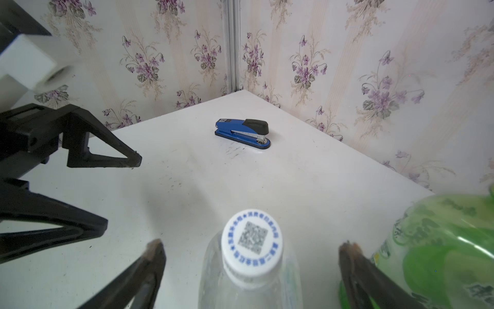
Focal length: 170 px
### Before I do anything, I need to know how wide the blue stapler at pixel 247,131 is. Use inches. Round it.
2 inches.

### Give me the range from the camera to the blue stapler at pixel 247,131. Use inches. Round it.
17 inches.

